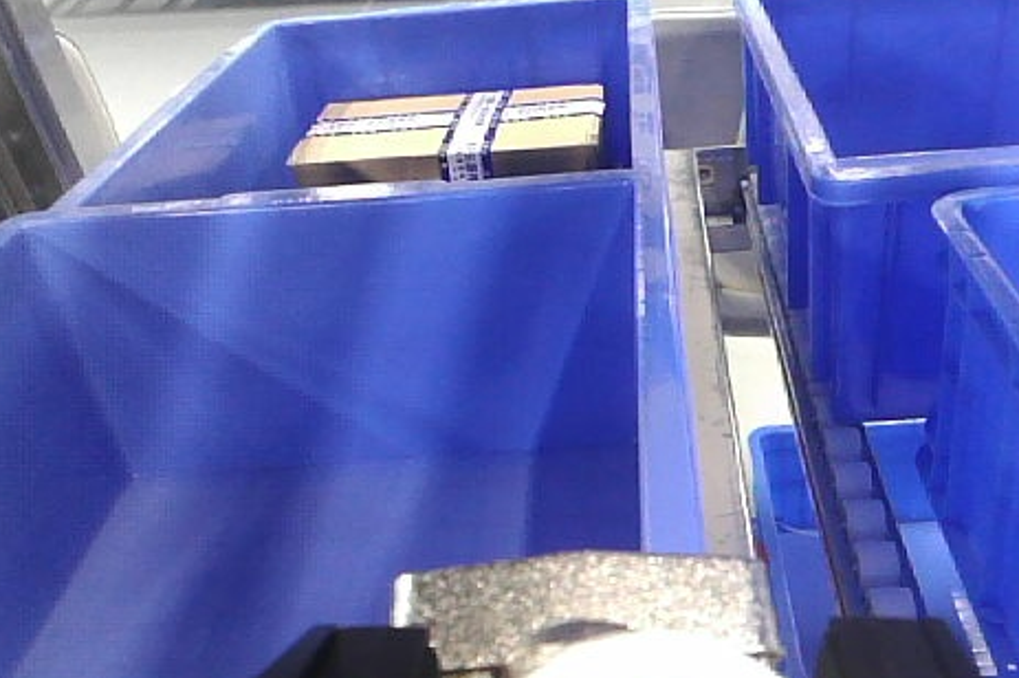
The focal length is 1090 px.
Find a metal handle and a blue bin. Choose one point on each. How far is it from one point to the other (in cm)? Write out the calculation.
Metal handle: at (579, 606), depth ≈ 11.3 cm
Blue bin: at (62, 342), depth ≈ 58.4 cm
Gap in the image plane ≈ 29.0 cm
Depth gap = 58.4 - 11.3 = 47.1 cm
Straight-line distance = √(gap in the image plane² + depth gap²) = √(29.0² + 47.1²) = 55.3 cm
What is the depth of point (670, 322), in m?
0.42
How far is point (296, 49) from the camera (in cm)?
95.6
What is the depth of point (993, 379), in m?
0.46
